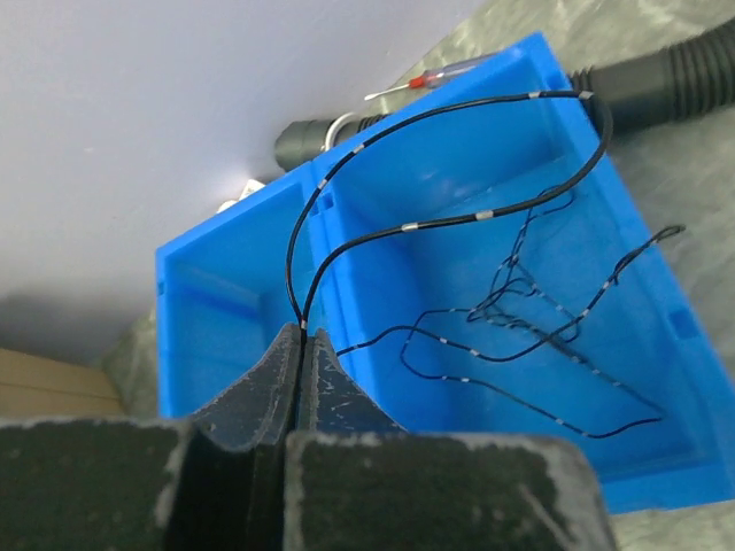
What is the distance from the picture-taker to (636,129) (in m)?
0.340

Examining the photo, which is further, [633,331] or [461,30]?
[461,30]

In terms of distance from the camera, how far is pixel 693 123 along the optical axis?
0.333 m

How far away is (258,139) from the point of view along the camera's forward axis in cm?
45.0

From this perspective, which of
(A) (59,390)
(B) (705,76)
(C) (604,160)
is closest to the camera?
(C) (604,160)

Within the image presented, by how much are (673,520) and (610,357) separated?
0.297ft

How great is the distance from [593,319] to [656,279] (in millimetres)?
114

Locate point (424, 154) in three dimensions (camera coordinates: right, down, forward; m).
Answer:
(0.037, -0.079, 0.329)

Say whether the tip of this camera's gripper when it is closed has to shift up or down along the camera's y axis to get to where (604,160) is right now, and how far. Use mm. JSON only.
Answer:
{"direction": "up", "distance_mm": 72}

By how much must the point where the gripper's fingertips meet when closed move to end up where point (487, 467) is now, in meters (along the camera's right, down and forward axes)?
(0.025, -0.006, -0.115)

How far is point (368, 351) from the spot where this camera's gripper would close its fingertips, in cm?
12.2

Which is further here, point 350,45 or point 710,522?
point 350,45

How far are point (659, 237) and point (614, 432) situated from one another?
0.405 ft

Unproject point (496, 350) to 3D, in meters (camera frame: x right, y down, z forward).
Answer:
(0.087, 0.051, 0.344)

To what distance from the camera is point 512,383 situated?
333 mm

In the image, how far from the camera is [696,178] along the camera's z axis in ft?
1.058

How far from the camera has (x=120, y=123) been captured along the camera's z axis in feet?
1.245

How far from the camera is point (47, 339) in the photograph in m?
0.513

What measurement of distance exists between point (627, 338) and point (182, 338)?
29.8cm

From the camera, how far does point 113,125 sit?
378mm

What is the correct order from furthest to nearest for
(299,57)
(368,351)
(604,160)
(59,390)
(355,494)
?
(59,390) > (299,57) > (368,351) > (604,160) > (355,494)

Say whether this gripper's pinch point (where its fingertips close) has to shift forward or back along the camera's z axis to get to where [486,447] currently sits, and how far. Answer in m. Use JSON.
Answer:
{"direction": "back", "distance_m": 0.114}

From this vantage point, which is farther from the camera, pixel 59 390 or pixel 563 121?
pixel 59 390

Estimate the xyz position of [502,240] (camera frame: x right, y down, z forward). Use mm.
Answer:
(96, -25, 366)

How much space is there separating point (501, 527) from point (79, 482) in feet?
0.087

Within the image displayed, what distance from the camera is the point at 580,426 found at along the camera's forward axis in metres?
0.308

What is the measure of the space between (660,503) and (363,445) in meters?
0.260
